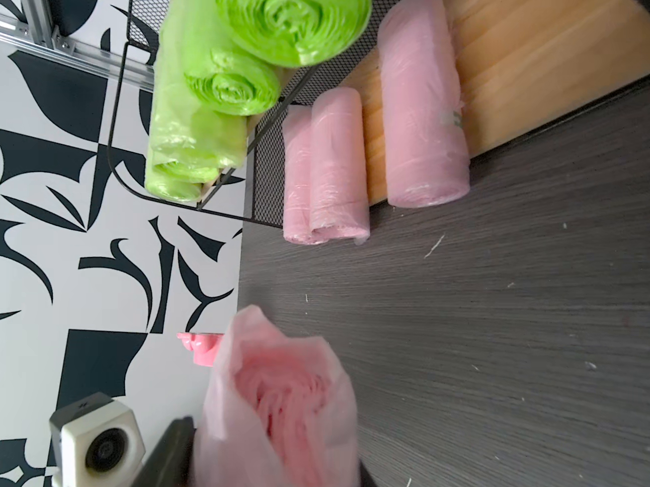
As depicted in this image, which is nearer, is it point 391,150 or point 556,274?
point 556,274

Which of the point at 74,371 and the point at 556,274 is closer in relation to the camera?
the point at 556,274

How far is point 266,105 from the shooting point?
16.5 centimetres

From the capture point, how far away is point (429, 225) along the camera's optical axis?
296 mm

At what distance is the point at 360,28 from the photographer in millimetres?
113

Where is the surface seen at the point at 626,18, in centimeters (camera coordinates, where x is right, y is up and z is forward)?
(14.3, 10.3, 19.8)

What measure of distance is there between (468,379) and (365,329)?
0.11 meters

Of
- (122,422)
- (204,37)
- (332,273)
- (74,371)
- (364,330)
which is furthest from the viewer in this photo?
(74,371)

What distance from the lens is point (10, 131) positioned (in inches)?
19.03

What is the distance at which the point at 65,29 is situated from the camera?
513mm

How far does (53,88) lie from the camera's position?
20.84 inches

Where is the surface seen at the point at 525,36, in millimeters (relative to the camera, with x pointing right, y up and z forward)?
(119, 119, 235)

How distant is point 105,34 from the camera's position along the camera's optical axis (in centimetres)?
53.2

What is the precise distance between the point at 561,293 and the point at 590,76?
109 mm

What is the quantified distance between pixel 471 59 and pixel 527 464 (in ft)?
0.80

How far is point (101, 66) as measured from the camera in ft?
1.86

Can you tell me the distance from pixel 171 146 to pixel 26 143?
55.7 centimetres

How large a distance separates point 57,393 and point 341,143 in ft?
1.94

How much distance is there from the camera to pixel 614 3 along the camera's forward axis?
20.2cm

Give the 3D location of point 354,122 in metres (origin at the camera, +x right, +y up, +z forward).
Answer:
(0.024, 0.106, 0.323)

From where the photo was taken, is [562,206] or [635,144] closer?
[635,144]

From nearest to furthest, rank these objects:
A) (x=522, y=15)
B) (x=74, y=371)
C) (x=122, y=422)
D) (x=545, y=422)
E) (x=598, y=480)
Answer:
(x=122, y=422), (x=598, y=480), (x=545, y=422), (x=522, y=15), (x=74, y=371)

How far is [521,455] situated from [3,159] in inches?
29.46
